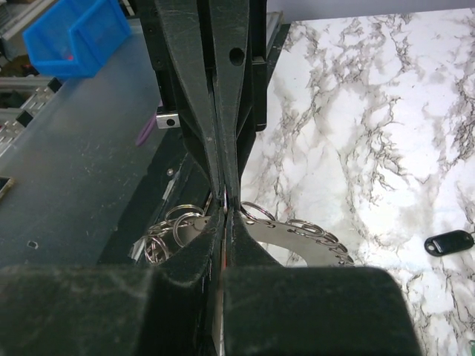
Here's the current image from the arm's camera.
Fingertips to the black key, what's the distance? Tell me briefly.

294 mm, roughly.

